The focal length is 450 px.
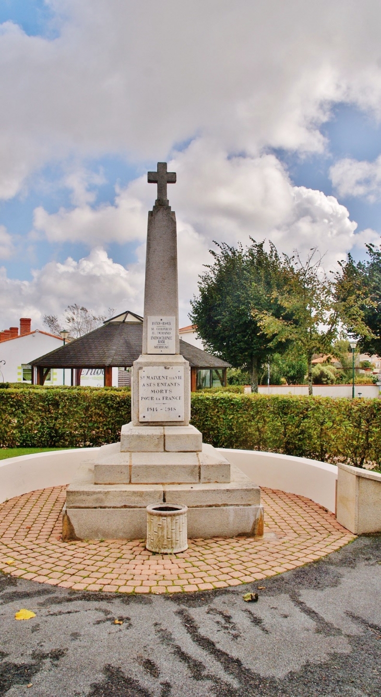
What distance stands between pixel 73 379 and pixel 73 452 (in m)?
27.7

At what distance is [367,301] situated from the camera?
2269 centimetres

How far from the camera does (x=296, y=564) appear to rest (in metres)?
4.15

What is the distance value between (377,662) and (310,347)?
21.0m

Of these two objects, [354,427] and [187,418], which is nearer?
[187,418]

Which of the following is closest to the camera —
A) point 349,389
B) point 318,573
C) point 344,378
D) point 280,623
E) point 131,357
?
point 280,623

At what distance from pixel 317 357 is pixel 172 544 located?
5968cm

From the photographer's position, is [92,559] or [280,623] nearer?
[280,623]

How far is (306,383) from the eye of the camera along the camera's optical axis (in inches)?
1571

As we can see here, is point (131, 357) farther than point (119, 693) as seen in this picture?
Yes

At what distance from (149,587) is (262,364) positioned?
3526 cm

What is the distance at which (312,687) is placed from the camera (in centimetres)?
241

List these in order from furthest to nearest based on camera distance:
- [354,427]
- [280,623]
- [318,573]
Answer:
[354,427]
[318,573]
[280,623]

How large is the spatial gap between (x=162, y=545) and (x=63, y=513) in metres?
1.19

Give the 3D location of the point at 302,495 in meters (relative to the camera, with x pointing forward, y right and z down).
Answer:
(6.77, 1.69, 2.22)

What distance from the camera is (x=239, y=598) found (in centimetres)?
346

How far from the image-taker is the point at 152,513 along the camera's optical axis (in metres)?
4.45

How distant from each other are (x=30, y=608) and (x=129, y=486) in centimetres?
199

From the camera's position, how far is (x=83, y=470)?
232 inches

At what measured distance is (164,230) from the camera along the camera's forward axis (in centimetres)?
679

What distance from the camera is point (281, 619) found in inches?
123

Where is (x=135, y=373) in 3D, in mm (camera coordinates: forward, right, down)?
(6324, -772, 351)

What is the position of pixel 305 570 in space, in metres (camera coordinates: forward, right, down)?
(4.01, 1.03, 1.99)
